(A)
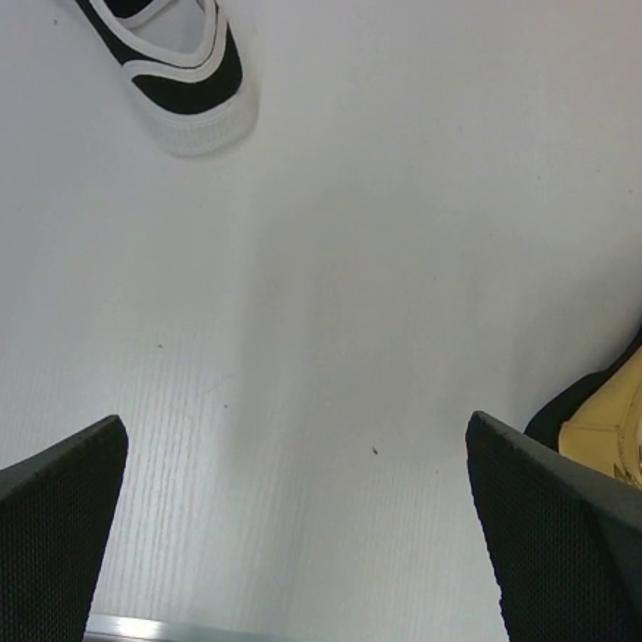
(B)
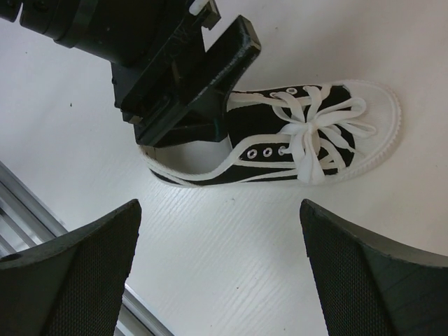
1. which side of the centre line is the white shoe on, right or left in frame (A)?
left
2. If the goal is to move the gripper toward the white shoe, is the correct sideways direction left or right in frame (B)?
right
